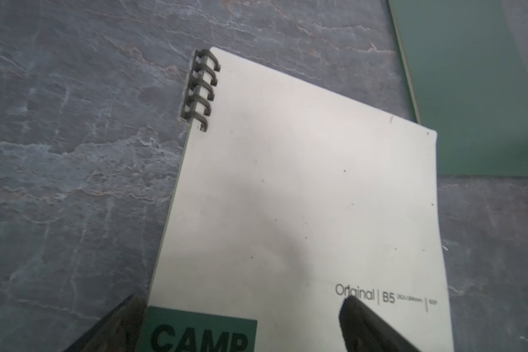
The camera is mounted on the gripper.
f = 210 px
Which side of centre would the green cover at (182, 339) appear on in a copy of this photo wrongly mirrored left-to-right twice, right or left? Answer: left
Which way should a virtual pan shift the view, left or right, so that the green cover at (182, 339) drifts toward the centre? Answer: left
